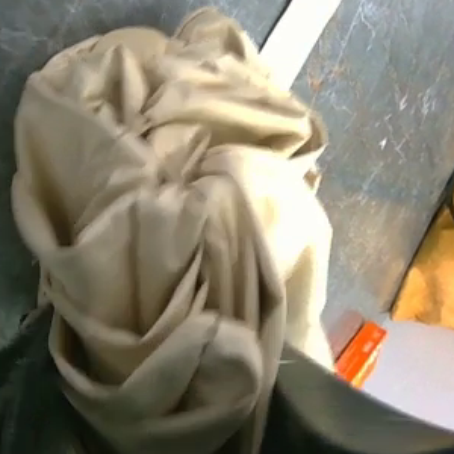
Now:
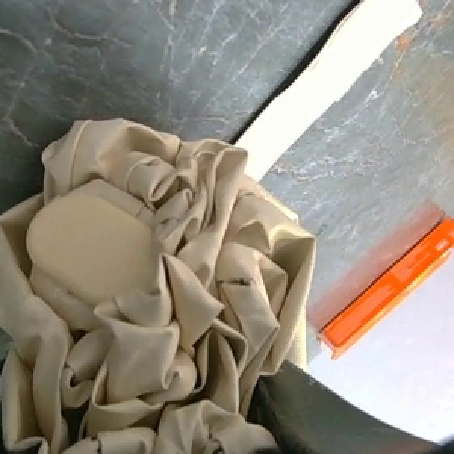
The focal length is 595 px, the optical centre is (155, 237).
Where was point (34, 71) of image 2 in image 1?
[81, 1]
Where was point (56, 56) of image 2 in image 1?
out of view
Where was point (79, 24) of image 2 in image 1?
out of view
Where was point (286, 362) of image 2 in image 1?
moved
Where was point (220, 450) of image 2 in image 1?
moved
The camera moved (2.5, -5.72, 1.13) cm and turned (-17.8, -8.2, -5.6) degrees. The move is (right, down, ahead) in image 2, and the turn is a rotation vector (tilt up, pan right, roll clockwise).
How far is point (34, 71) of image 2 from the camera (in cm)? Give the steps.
Match in image 1: (81, 1)
Lens distortion: small
With the camera's turn undone = (81, 1) rotated by (17.8, 8.2, 5.6) degrees = (199, -253)
Parallax in y = -253 - 71 = -324 px
Pixels from centre = -253 - 237 = -490 px
Depth = (focal length · move down - pixels from centre · move ahead) / parallax = (595 · (-5.72) - (-490) · 1.13) / (-324) = (-3403.4 - (-553.7)) / (-324) = -2849.7 / (-324) = 8.8 cm
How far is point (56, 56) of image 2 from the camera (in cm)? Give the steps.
Match in image 1: out of view, so can't triangulate
Depth ≈ 8.8 cm
